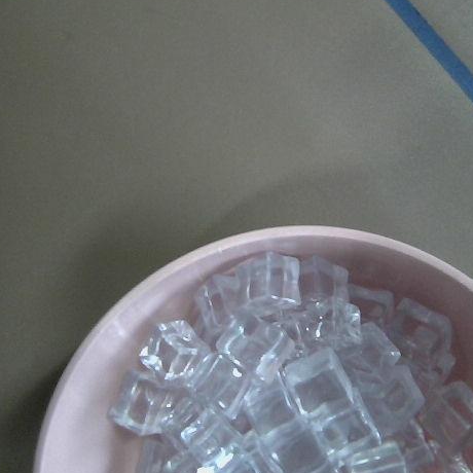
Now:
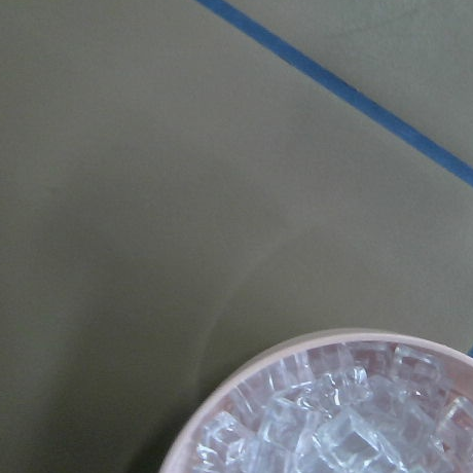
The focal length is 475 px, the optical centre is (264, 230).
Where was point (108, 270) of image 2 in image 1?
[102, 140]
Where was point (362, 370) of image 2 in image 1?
[356, 312]
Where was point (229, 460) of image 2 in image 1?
[171, 373]
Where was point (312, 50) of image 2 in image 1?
out of view
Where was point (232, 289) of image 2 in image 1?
[232, 200]
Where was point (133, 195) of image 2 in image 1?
[154, 67]
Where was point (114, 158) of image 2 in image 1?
[147, 22]
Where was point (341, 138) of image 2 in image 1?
[398, 70]
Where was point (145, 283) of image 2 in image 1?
[138, 165]
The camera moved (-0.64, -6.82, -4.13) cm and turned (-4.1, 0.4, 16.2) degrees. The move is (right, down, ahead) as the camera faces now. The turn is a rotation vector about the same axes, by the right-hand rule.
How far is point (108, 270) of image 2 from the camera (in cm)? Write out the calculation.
Same point in image 1: (102, 140)
Lens distortion: small
Without the rotation = (102, 140) rotated by (4.1, -0.4, -16.2) degrees = (72, 155)
Parallax in y = 155 - 270 = -115 px
Pixels from centre = 155 - 230 = -75 px
Depth = (focal length × move down - pixels from centre × move ahead) / parallax = (475 × (-6.82) - (-75) × (-4.13)) / (-115) = (-3239.5 - 309.75) / (-115) = -3549.25 / (-115) = 30.9 cm
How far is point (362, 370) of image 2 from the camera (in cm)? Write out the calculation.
Same point in image 1: (356, 312)
Lens distortion: small
Without the rotation = (356, 312) rotated by (4.1, -0.4, -16.2) degrees = (366, 250)
Parallax in y = 250 - 370 = -120 px
Pixels from centre = 250 - 230 = 20 px
Depth = (focal length × move down - pixels from centre × move ahead) / parallax = (475 × (-6.82) - 20 × (-4.13)) / (-120) = (-3239.5 - (-82.6)) / (-120) = -3156.9 / (-120) = 26.3 cm
